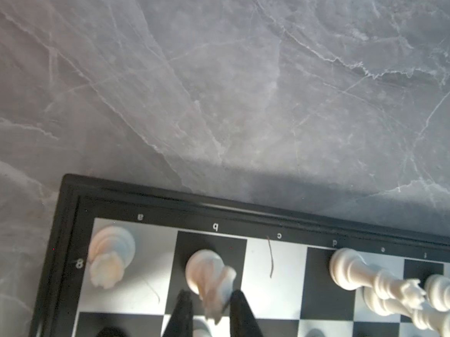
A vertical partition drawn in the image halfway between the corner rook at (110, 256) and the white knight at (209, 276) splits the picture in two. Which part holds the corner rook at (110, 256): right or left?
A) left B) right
A
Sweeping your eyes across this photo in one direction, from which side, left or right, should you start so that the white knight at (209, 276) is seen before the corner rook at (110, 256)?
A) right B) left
A
